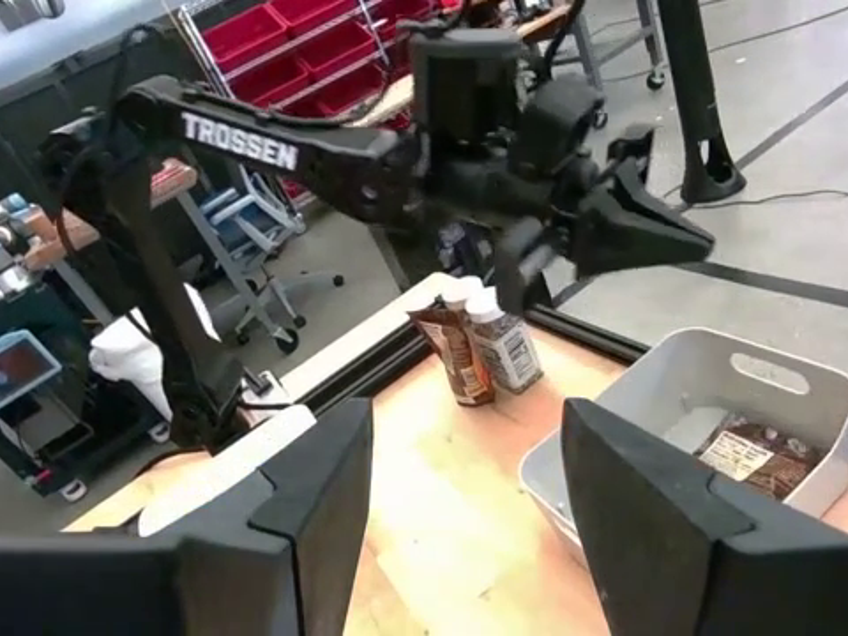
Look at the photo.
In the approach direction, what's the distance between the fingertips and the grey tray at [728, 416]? 30.6 cm
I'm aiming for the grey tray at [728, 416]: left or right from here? Right
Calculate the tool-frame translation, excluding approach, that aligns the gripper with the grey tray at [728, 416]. Right: 24.4 cm, down: 17.7 cm
